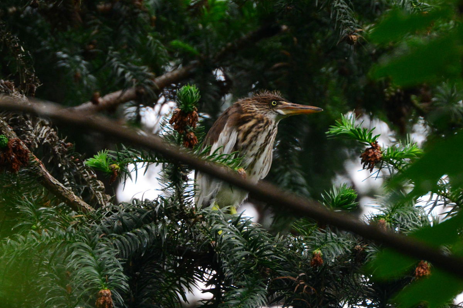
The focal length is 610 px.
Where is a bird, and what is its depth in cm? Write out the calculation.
Pixel: (245, 142)
Endpoints: (199, 208), (279, 92)
Span in the image = sqrt((279 - 199)^2 + (208 - 92)^2) = 141 px
Actual span ≈ 20.5 cm
Distance from the camera = focal length * actual span / span in the image = 610 * 20.5 / 141 = 88.7 cm
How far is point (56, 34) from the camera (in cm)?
84.5
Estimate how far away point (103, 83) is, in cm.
95.5
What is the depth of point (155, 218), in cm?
61.8
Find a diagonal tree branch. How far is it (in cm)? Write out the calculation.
Pixel: (176, 73)
Endpoints: (71, 110), (285, 27)
Span in the image = sqrt((285 - 71)^2 + (110 - 27)^2) = 230 px
Actual span ≈ 34.2 cm
Distance from the camera = focal length * actual span / span in the image = 610 * 34.2 / 230 = 90.7 cm
